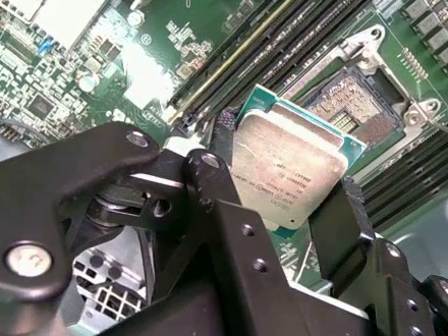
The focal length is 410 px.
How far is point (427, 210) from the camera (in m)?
0.270
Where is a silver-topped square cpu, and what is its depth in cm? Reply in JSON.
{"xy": [287, 162], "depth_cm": 14.8}
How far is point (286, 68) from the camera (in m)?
0.216
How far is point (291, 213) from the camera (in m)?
0.161
